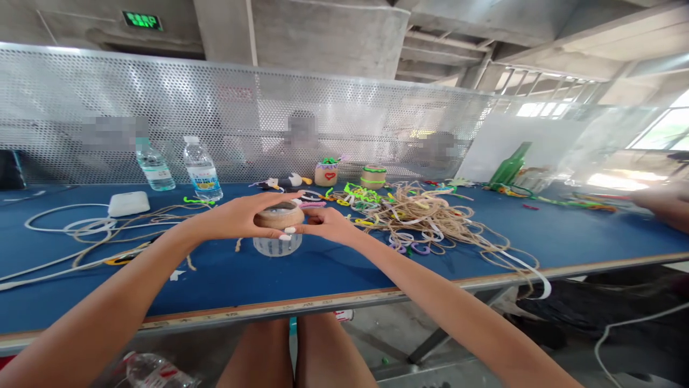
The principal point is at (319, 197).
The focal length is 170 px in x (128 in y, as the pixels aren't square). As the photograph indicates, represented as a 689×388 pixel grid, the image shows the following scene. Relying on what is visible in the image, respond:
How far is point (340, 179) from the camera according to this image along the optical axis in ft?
2.72

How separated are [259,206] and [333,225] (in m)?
0.12

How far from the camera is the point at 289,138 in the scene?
1285 millimetres

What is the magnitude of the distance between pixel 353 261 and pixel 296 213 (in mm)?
152

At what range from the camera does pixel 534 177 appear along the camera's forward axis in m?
0.75

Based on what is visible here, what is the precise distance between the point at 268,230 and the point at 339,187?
58.6 cm

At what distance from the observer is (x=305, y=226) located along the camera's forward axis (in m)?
0.26

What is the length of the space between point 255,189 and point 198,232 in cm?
47.7

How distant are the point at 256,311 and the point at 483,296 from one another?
0.56 metres

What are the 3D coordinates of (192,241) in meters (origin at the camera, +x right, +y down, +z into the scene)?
(-0.145, 0.067, 0.195)

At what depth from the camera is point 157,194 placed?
0.57 m

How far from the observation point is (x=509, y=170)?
0.73 meters

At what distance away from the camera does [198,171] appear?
18.41 inches

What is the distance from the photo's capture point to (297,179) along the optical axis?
0.69m

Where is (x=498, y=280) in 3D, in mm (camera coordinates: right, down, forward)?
(305, 189, 291)

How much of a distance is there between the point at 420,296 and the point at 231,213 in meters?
0.28

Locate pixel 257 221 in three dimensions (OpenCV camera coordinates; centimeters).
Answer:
(-9.3, 5.0, 25.5)

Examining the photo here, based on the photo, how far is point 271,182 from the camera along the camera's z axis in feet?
2.19
